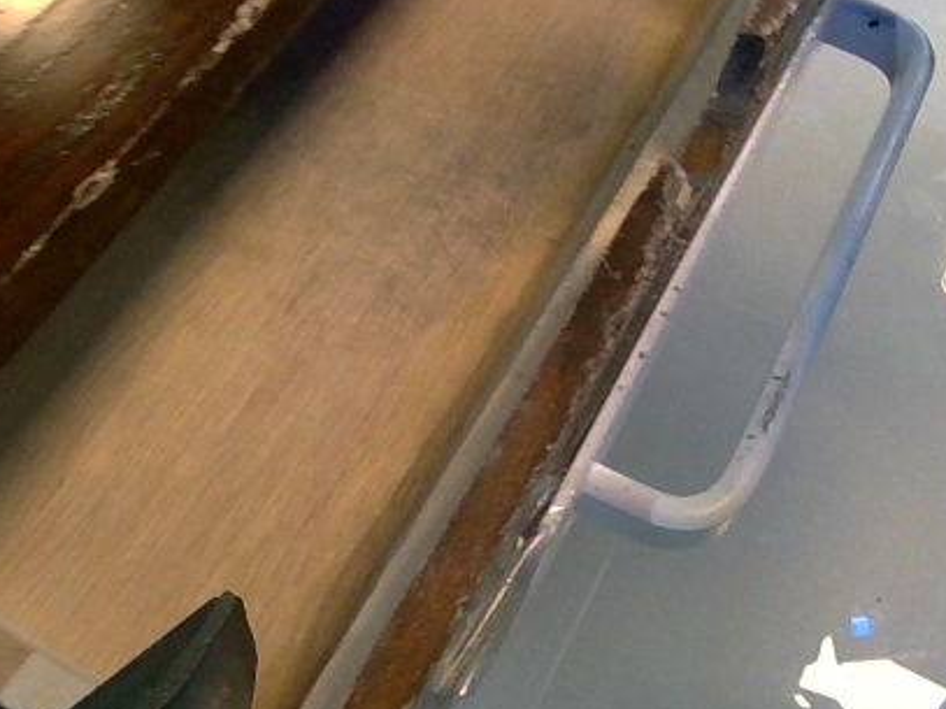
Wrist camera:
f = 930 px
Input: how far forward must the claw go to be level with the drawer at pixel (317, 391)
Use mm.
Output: Approx. 117 millimetres.
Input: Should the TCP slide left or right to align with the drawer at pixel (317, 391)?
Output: I'd say left.
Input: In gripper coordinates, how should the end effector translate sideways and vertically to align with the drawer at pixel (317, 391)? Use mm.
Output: Move the gripper 56 millimetres left and 30 millimetres down.
